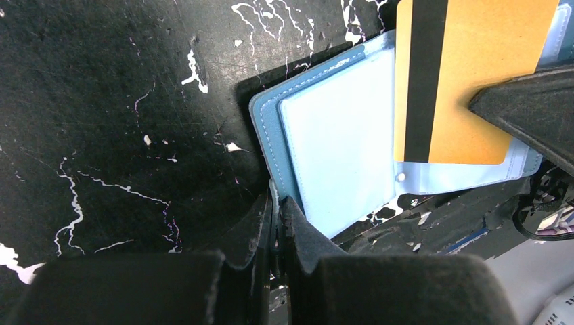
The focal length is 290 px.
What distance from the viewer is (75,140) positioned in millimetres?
102

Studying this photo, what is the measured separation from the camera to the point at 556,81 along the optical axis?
113mm

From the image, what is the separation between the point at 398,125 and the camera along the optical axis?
14.7 centimetres

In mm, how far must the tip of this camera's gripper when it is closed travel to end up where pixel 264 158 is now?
25

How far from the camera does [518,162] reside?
0.515 feet

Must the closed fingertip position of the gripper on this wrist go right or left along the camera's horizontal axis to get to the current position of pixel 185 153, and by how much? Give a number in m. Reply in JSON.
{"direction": "left", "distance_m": 0.038}

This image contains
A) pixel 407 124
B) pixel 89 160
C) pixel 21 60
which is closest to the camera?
pixel 21 60

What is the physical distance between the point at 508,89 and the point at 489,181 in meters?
0.067

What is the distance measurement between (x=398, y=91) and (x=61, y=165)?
0.143 meters

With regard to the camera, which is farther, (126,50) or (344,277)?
(126,50)

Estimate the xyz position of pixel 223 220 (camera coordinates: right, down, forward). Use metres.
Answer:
(-0.029, 0.027, 0.146)

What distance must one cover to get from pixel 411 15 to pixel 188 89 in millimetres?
94

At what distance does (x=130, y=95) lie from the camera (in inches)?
4.04

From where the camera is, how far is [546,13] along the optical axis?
0.354 feet

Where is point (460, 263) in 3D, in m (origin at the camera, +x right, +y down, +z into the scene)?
(0.021, 0.011, 0.033)

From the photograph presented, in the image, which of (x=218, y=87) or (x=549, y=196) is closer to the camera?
(x=218, y=87)

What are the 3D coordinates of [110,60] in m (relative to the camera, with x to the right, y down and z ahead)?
(-0.056, -0.035, 0.095)

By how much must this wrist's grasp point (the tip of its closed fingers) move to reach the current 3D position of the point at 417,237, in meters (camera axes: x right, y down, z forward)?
(0.111, 0.041, 0.084)

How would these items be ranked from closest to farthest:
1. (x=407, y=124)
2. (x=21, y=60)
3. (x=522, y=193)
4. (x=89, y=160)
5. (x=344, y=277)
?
(x=344, y=277), (x=21, y=60), (x=89, y=160), (x=407, y=124), (x=522, y=193)

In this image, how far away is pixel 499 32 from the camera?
114mm

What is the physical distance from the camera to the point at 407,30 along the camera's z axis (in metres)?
0.122

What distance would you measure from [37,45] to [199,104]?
0.051 m

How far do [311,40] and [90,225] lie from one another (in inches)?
4.65

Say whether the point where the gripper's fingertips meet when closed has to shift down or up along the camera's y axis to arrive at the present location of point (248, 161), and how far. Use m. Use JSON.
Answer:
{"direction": "up", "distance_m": 0.019}

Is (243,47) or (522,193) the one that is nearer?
(243,47)

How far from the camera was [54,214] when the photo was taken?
0.112m

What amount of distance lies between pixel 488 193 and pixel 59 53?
0.982 ft
